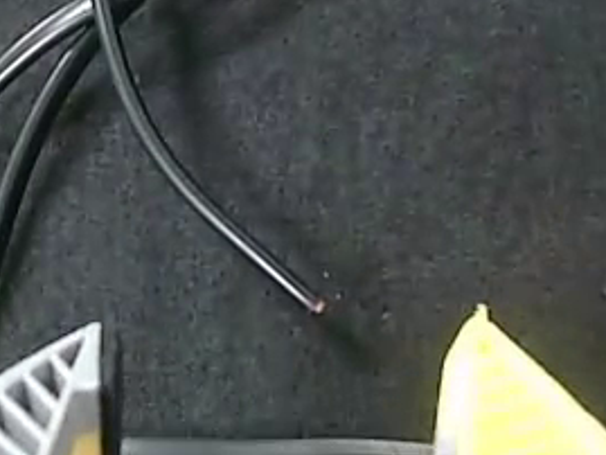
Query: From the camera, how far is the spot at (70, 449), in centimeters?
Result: about 10.5 cm
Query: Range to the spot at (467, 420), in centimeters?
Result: about 10.8 cm
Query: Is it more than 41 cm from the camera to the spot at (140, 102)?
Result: nope
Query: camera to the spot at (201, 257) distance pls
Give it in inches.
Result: about 6.8 in
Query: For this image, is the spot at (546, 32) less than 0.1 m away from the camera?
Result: nope
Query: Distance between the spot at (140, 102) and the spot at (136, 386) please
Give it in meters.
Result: about 0.047 m
